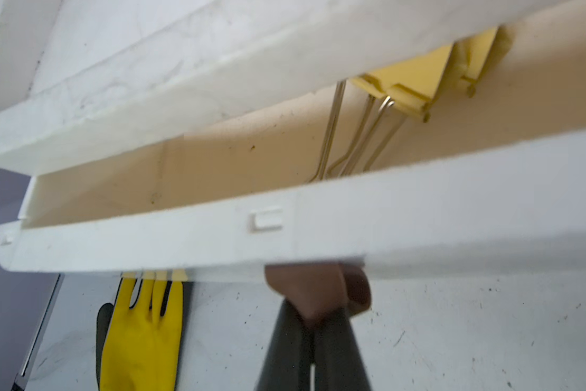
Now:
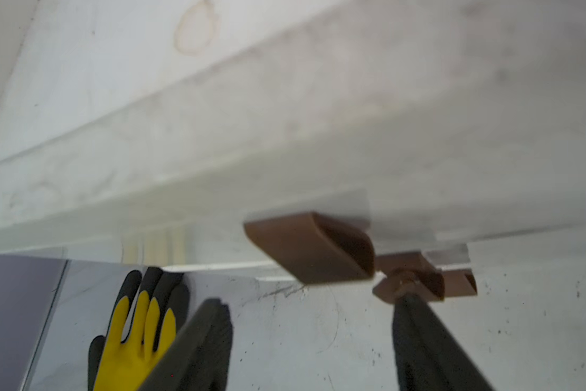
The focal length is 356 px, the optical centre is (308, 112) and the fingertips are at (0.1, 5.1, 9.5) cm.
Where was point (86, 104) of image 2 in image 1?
[141, 35]
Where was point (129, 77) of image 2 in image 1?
[181, 8]
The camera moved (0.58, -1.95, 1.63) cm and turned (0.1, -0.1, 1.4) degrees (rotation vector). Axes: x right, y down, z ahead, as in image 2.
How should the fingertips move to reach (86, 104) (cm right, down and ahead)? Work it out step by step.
Same point in image 1: (141, 35)
Lens distortion: small
Corrected for the turn = (141, 35) rotated by (-0.1, 0.1, -1.4) degrees = (140, 40)
Disparity in y = 40 − 104 = -64 px
Pixels from centre = 40 − 112 = -72 px
Depth = (focal length × move down − pixels from centre × move ahead) ÷ disparity = (356 × (-1.95) − (-72) × 1.63) ÷ (-64) = (-694.2 − (-117.36)) ÷ (-64) = -576.84 ÷ (-64) = 9.0 cm
Right of the camera = (x − centre x) × depth ÷ focal length = (86 − 308) × 9.0 ÷ 356 = -5.6 cm
Down from the camera = (y − centre y) × depth ÷ focal length = (104 − 112) × 9.0 ÷ 356 = -0.2 cm
From the fingertips = (right, down, depth) − fingertips = (-5.6, -0.2, 9.0) − (0.1, 5.1, 9.5) = (-5.7, -5.3, -0.5) cm
Between the fingers? no
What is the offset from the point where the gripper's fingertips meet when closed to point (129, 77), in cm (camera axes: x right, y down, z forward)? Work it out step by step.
Same point in image 1: (181, 8)
Lens distortion: small
Corrected for the turn = (181, 8) rotated by (-0.1, 0.1, -1.4) degrees = (179, 12)
Disparity in y = 12 − 77 = -65 px
Pixels from centre = 12 − 112 = -100 px
Depth = (focal length × move down − pixels from centre × move ahead) ÷ disparity = (356 × (-1.95) − (-100) × 1.63) ÷ (-65) = (-694.2 − (-163)) ÷ (-65) = -531.2 ÷ (-65) = 8.2 cm
Right of the camera = (x − centre x) × depth ÷ focal length = (129 − 308) × 8.2 ÷ 356 = -4.1 cm
Down from the camera = (y − centre y) × depth ÷ focal length = (77 − 112) × 8.2 ÷ 356 = -0.8 cm
From the fingertips = (right, down, depth) − fingertips = (-4.1, -0.8, 8.2) − (0.1, 5.1, 9.5) = (-4.2, -5.9, -1.3) cm
Between the fingers? no
